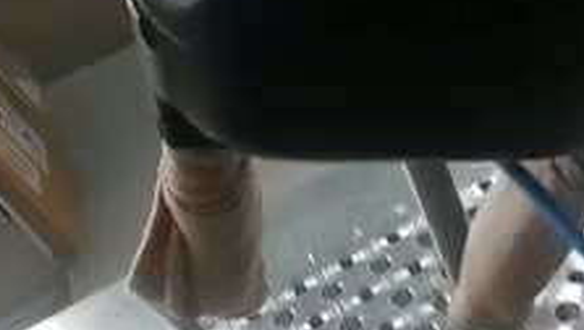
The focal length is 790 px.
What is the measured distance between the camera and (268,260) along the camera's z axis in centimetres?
31.3

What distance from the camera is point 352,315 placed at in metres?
0.271

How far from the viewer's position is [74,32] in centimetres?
228.5

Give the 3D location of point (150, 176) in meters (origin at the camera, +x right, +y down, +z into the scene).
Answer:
(-0.297, 0.026, 1.693)

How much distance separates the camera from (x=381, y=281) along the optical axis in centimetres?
27.8

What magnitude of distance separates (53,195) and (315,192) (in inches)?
52.78

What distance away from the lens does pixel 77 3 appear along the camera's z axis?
7.416 ft

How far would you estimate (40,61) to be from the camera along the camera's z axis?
227.3 cm

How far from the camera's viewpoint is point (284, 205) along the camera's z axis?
0.336 metres

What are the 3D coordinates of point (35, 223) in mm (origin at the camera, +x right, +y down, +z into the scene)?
(-469, 109, 1476)

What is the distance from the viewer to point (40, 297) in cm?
152.7

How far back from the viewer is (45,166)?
1668 millimetres

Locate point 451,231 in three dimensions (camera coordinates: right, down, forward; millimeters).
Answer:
(46, 19, 229)
